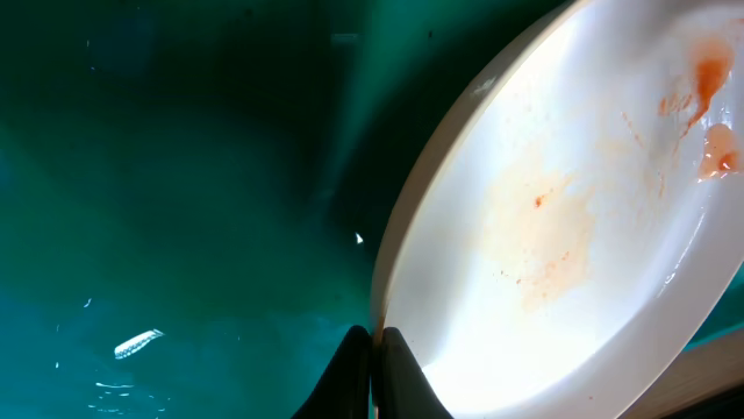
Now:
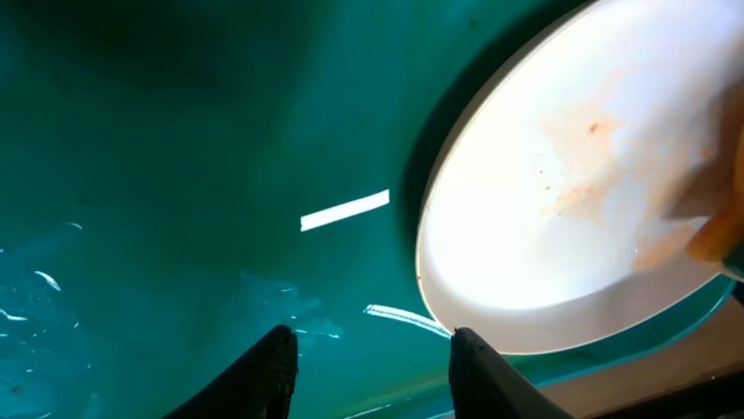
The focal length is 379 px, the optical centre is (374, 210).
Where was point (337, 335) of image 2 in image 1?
hidden
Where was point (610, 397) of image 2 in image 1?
[723, 372]
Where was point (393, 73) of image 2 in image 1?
[358, 88]
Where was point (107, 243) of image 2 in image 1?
[144, 304]
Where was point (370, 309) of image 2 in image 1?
hidden
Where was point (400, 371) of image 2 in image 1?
hidden
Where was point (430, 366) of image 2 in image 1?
hidden
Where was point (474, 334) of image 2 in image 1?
on the gripper
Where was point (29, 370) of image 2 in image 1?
out of view
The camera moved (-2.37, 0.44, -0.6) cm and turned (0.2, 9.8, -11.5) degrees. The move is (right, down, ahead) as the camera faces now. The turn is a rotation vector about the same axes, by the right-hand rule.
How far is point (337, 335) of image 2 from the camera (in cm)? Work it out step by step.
Match in image 1: hidden, so can't triangulate
Estimated depth ≈ 19.6 cm
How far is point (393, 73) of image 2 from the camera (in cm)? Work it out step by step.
Match in image 1: (358, 88)
Lens distortion: small
Corrected for the turn = (358, 88) rotated by (-0.2, -9.8, 11.5) degrees = (318, 80)
Parallax in x = 318 − 393 = -75 px
Pixels from centre = 318 − 374 = -56 px
Depth = (focal length × move right − pixels from centre × move ahead) ÷ parallax = (379 × (-2.37) − (-56) × (-0.6)) ÷ (-75) = (-898.23 − 33.6) ÷ (-75) = -931.83 ÷ (-75) = 12.4 cm
